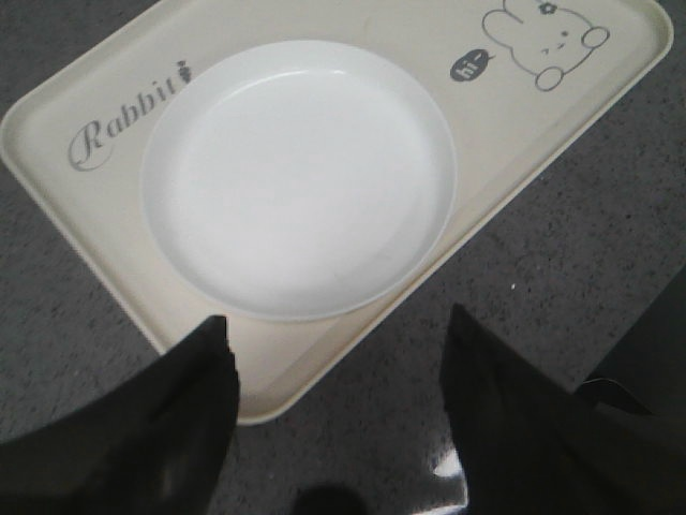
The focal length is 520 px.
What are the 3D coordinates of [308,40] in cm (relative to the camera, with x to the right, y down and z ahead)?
(-2.4, -13.1, 35.9)

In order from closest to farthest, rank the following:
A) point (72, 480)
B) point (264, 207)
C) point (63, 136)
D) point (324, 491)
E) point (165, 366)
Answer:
point (72, 480) → point (165, 366) → point (324, 491) → point (264, 207) → point (63, 136)

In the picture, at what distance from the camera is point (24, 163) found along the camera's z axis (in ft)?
1.096

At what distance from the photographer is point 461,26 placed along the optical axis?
35.6 cm

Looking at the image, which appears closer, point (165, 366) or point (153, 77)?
point (165, 366)

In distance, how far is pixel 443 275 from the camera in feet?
0.975

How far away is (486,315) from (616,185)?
11.3 centimetres

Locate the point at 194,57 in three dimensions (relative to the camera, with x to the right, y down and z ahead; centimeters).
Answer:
(-10.1, -12.0, 35.9)

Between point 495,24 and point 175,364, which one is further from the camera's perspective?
point 495,24

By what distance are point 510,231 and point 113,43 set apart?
11.31 inches

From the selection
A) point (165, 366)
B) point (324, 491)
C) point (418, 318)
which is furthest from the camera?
point (418, 318)

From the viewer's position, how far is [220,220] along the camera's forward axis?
312mm

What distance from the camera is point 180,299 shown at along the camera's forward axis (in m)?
0.298

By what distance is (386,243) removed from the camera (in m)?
0.300

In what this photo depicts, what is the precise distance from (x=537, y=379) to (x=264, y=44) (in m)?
0.324

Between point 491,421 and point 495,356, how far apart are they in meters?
0.011

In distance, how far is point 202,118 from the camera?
33.1 centimetres

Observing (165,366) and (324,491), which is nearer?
(165,366)

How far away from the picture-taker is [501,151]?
0.320 metres

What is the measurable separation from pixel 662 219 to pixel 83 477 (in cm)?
32.3

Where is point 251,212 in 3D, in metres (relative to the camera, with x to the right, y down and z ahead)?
(-0.055, -0.012, 0.312)

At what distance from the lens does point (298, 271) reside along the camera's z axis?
0.297 m

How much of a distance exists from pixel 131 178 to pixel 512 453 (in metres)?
0.299
